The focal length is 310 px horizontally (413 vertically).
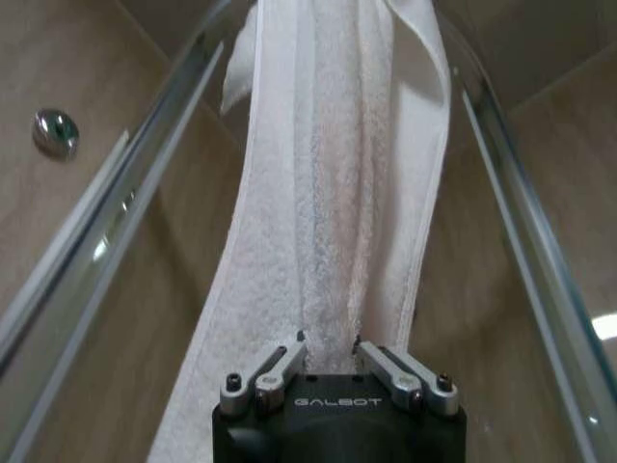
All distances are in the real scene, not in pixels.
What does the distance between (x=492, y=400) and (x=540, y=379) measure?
11.1 cm

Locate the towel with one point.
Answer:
(333,193)

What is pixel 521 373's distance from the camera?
0.750 metres

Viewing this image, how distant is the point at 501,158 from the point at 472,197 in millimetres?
550

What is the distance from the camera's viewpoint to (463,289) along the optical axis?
37.55 inches

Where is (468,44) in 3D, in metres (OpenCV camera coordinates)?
(0.328, -0.299, 0.654)

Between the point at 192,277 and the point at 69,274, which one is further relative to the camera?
the point at 192,277

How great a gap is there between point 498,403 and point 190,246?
3.024 feet

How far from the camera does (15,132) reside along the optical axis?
0.725m

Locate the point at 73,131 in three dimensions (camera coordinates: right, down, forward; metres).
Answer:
(-0.613, -0.200, 0.802)

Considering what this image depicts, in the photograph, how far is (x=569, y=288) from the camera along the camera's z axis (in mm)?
419

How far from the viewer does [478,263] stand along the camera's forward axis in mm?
957

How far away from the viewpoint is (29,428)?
26.7 centimetres

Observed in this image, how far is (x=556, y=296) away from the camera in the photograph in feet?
1.362

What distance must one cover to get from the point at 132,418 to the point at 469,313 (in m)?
0.913

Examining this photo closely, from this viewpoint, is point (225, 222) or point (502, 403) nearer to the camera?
point (502, 403)

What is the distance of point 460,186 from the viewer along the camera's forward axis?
1.128 m
